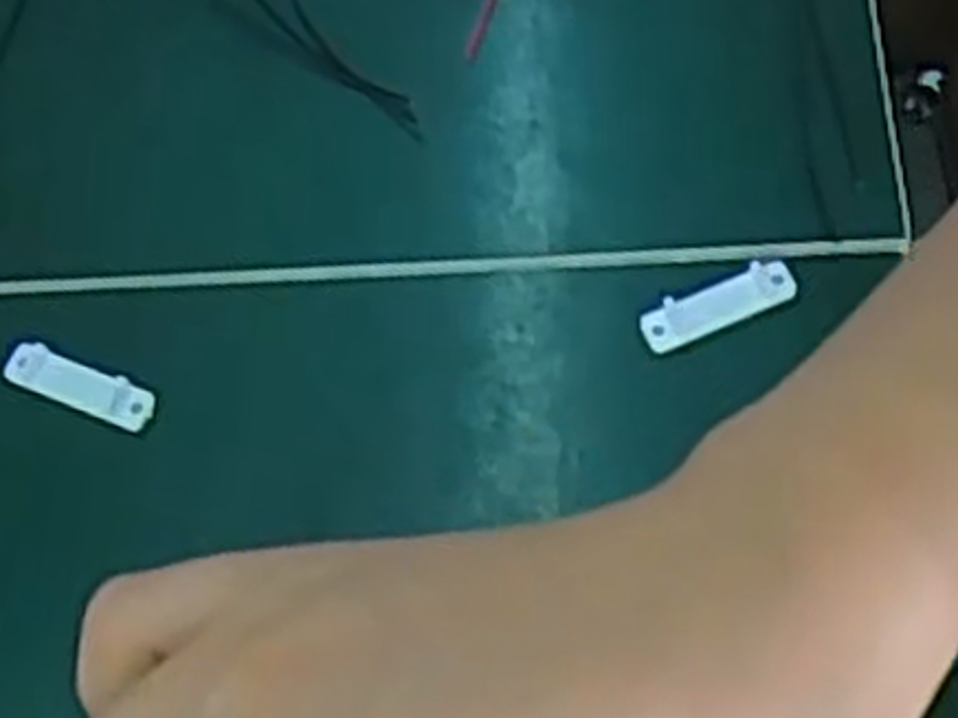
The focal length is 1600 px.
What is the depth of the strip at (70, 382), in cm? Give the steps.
Opposite edges: (7, 357), (154, 416)
Physical size ≈ 3.7 cm
Apparent size = √((154 − 7)² + (416 − 357)²) = 158 px
Depth = focal length × physical size / apparent size = 1600 × 3.7 / 158 = 37.5 cm
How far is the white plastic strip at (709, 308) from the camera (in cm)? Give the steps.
Opposite edges: (642, 338), (792, 274)
Physical size ≈ 3.8 cm
Apparent size = √((792 − 642)² + (338 − 274)²) = 163 px
Depth = focal length × physical size / apparent size = 1600 × 3.8 / 163 = 37.3 cm
